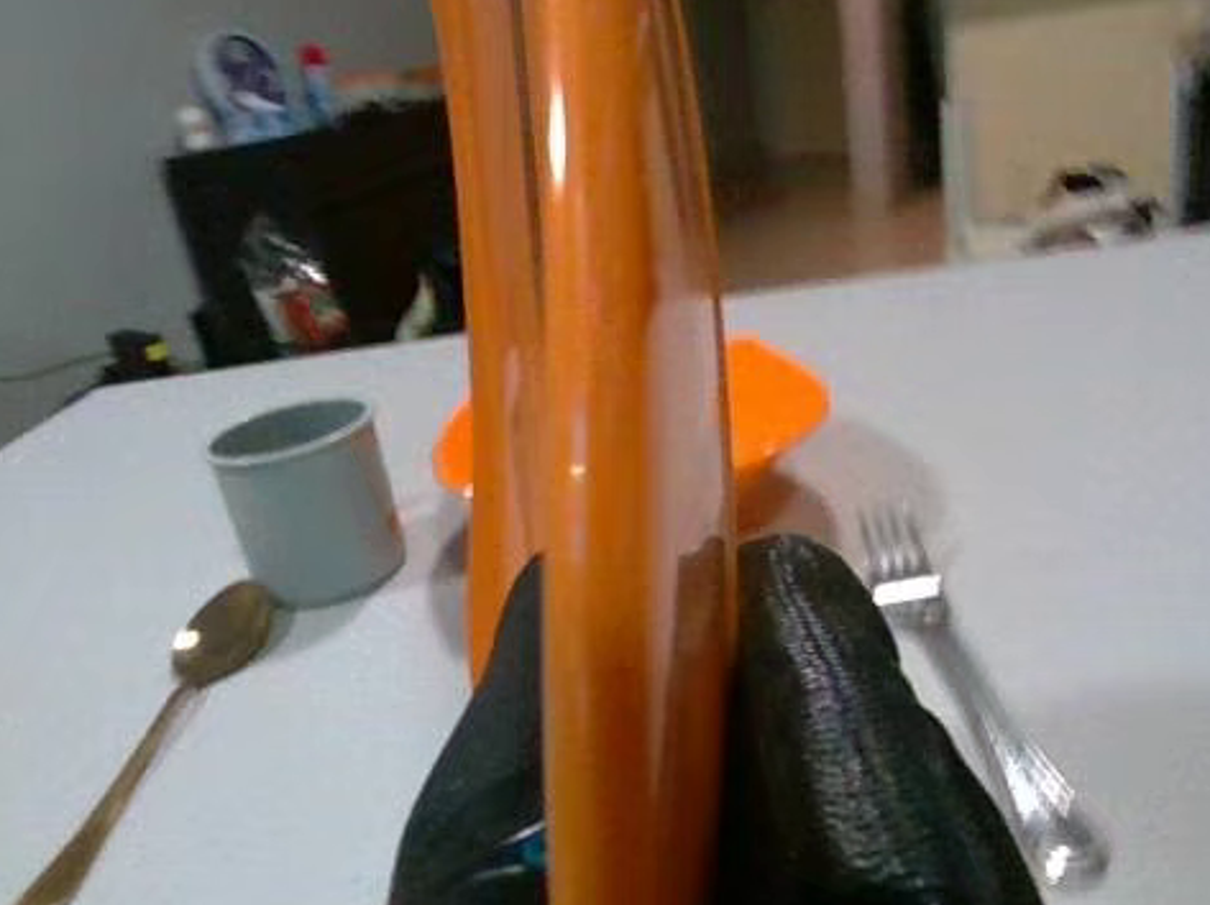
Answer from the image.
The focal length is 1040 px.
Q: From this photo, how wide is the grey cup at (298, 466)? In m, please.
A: 0.072
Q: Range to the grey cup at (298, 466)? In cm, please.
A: 45.4
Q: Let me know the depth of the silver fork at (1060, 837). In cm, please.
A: 28.2
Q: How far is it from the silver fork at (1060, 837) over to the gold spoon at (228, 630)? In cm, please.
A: 33.8
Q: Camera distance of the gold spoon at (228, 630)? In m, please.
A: 0.456
